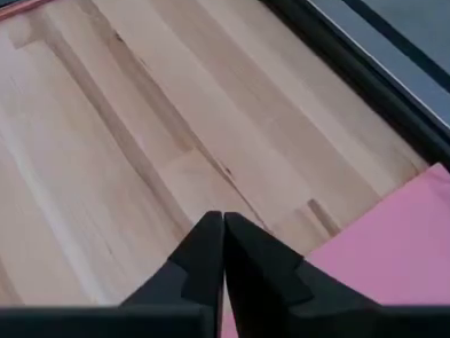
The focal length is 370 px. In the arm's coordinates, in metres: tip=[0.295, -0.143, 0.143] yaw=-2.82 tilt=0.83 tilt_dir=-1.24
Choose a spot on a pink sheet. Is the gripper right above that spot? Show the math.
Pink sheet: pixel (396, 250)
Spot straight below the gripper: (204, 304)
Gap right in the picture ≈ 0.137 m
Gap up in the picture ≈ 0.037 m
Picture right, in the arm's axes = (cos(yaw), sin(yaw)) = (cos(-2.82), sin(-2.82)) = (-0.949, -0.316)
Picture up, in the arm's axes = (-sin(yaw), cos(yaw)) = (0.316, -0.949)
Move = gap right × picture right + gap up × picture up = 0.137 × (-0.949, -0.316) + 0.037 × (0.316, -0.949) = (-0.118, -0.078) m
Goal = tip + move = (0.295, -0.143) + (-0.118, -0.078) = (0.177, -0.221) m
Length of the move = √((-0.118)² + (-0.078)²) = 0.141 m
Lined up (within 0.02 m)? 0.141 ≥ 0.02, so no
